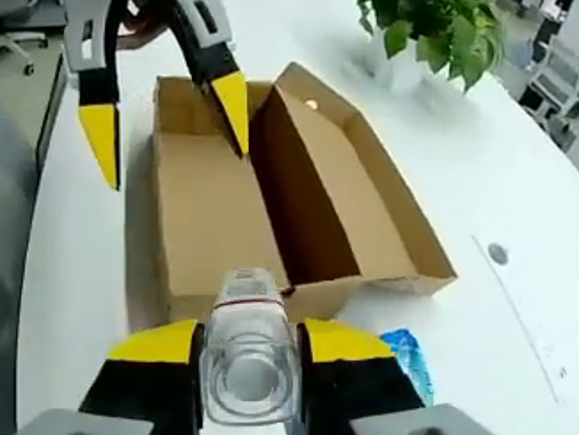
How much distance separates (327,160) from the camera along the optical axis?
418 mm

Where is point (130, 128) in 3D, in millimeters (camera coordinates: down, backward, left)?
(-118, -466, 216)

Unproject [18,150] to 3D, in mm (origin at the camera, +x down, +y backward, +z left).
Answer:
(-68, -345, 311)

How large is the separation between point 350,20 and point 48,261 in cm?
105.9

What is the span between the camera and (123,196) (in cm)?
39.3

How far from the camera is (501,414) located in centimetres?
33.3

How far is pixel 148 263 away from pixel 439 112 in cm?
66.9

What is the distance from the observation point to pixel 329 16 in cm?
99.9

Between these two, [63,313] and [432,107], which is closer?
[63,313]

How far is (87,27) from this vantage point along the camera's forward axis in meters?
0.175

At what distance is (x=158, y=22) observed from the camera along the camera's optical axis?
217 mm

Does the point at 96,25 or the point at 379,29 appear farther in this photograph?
the point at 379,29

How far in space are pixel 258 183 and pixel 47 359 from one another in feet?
1.063

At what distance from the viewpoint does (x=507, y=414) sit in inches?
13.13

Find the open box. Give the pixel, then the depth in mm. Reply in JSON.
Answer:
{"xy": [276, 185], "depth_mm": 440}

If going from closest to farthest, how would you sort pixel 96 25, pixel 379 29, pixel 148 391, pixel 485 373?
1. pixel 148 391
2. pixel 96 25
3. pixel 485 373
4. pixel 379 29

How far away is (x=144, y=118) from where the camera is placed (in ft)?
1.600

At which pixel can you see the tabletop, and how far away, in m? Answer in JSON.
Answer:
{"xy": [531, 274], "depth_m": 0.493}

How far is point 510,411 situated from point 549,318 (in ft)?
0.583
